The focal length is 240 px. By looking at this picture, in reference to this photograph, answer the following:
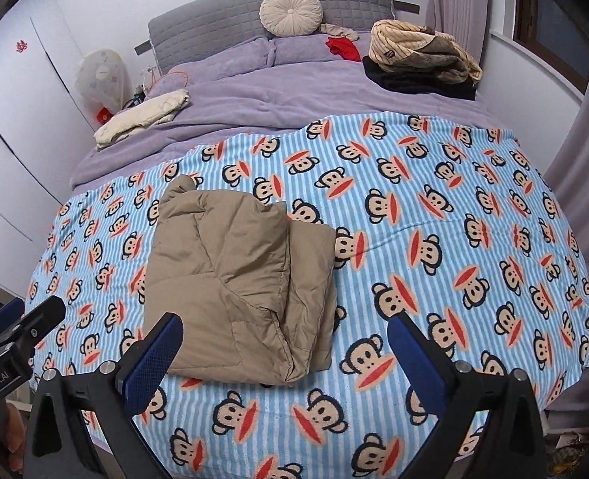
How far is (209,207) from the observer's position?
14.46 inches

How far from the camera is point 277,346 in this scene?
0.277 meters

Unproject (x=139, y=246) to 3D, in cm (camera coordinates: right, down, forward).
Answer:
(-36.8, 1.5, 49.5)

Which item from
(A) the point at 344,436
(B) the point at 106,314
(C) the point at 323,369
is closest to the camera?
(A) the point at 344,436

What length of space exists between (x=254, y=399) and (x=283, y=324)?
0.141 metres

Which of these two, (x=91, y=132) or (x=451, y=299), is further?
(x=91, y=132)

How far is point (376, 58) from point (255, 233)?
84.2 cm

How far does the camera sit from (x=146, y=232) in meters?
0.515

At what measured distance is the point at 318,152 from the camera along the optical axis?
574mm

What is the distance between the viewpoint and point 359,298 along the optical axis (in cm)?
37.9

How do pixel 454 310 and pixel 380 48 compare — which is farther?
pixel 380 48

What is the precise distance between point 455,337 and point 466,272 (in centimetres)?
12.6

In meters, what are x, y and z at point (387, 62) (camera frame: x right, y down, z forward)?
(0.345, -0.646, 0.664)

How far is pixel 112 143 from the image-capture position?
0.748 metres

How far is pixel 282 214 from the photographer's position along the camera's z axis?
332mm

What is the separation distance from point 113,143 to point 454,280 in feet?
3.965

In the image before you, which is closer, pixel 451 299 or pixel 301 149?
pixel 451 299

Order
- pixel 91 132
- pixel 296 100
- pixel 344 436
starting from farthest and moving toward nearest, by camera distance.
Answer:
pixel 91 132, pixel 296 100, pixel 344 436

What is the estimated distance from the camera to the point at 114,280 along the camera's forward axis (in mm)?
451

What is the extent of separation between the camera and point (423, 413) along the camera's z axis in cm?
24.5

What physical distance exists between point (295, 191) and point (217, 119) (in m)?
0.415

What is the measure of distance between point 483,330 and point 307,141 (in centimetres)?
57.9

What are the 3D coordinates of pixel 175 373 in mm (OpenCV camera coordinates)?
(-156, 176, 257)
